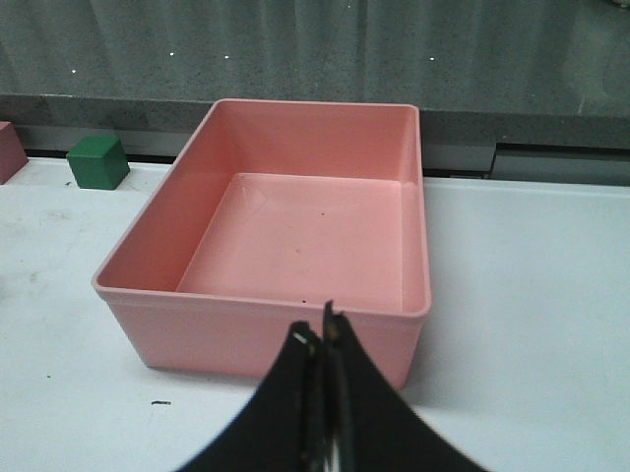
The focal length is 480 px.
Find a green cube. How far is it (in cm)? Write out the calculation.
Position in the image: (99, 162)
Edge pixels: (97, 136), (97, 189)
Span in the image = 189 − 136 = 53 px
Real span ≈ 6.8 cm
Distance from the camera = focal length × real span ÷ span in the image = 480 × 6.8 ÷ 53 = 61.6 cm
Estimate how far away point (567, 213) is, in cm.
55.5
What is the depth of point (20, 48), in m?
0.752
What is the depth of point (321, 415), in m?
0.097
